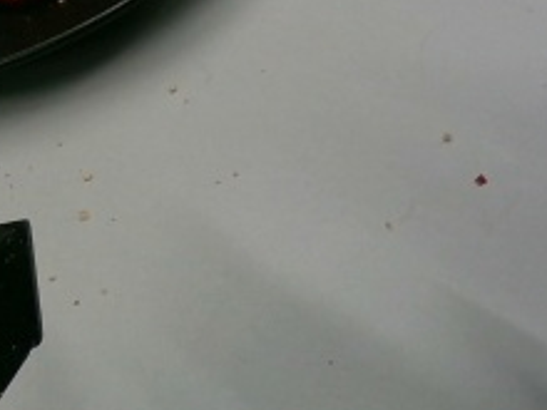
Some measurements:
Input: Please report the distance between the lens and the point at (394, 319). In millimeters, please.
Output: Its depth is about 123 millimetres.
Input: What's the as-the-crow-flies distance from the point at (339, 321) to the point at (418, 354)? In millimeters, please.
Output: Straight line: 18 millimetres.
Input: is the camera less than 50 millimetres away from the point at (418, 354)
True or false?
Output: False
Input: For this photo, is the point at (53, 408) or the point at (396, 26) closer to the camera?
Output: The point at (53, 408) is the nearer one.
